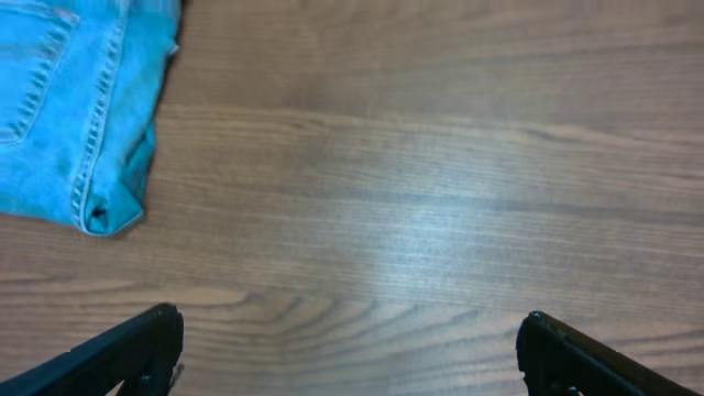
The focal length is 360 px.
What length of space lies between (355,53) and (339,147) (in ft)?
0.317

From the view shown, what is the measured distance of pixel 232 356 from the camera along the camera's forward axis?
276mm

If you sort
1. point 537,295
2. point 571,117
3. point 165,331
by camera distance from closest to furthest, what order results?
point 165,331 → point 537,295 → point 571,117

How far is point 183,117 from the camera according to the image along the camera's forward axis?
32.5 cm

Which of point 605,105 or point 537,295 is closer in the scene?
point 537,295

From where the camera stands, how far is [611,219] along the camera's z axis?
0.968 feet

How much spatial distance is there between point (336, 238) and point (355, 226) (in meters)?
0.019

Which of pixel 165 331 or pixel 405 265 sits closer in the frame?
pixel 165 331

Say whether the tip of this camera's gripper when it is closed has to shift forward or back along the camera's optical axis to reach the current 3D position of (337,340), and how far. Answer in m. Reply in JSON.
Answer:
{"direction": "forward", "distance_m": 0.182}

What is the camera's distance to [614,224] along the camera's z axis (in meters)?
0.294

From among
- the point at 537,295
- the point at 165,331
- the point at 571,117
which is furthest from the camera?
the point at 571,117

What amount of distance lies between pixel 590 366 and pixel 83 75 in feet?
1.240

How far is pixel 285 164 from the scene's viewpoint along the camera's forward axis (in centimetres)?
31.2

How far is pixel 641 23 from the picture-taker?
0.339m

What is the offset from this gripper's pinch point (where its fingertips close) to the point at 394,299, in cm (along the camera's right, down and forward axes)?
(3.4, 4.6, 18.9)

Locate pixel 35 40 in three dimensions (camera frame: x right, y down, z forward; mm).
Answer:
(-264, -132, 294)

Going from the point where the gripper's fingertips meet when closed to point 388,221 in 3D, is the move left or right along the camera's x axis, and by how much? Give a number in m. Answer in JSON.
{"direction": "right", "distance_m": 0.031}

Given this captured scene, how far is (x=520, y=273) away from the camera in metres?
0.287

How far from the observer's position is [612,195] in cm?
30.0

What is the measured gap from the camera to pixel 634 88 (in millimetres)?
323

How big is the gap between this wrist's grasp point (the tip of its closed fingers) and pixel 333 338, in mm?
198

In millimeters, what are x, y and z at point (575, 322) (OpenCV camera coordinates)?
(174, 97, 277)

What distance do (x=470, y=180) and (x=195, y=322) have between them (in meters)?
0.254

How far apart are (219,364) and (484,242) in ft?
0.759

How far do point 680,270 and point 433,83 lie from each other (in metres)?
0.254

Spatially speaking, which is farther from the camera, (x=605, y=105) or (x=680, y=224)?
(x=605, y=105)

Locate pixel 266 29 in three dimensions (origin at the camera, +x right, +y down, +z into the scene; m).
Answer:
(-0.084, -0.165, 0.345)
